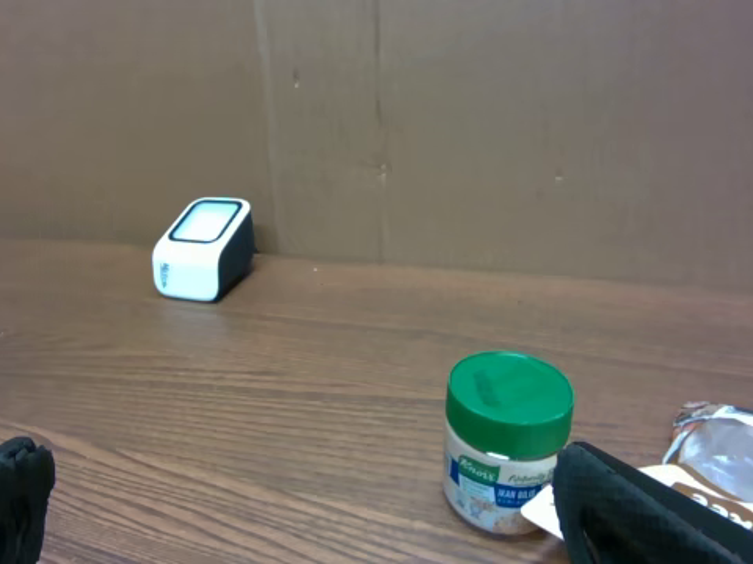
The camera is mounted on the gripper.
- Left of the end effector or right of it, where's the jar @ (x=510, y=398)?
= right
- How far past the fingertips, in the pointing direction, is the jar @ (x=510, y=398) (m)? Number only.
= 0.146
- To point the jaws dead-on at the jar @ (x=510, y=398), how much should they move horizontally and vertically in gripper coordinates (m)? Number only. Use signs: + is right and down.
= [0.103, 0.097]
